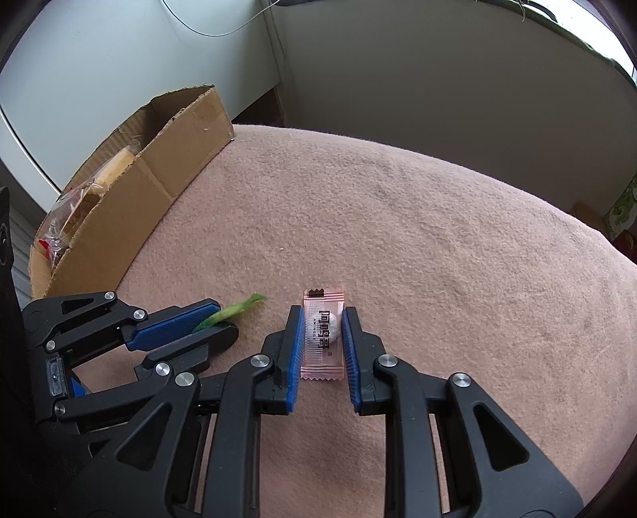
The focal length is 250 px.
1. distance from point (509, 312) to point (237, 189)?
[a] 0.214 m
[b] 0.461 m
a
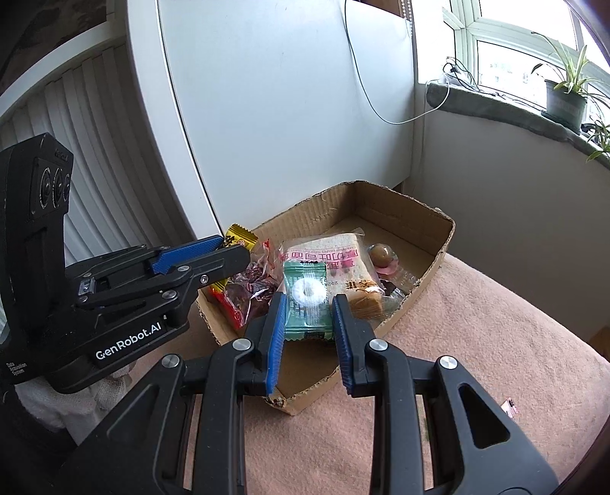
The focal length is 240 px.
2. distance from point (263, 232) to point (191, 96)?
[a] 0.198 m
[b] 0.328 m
a
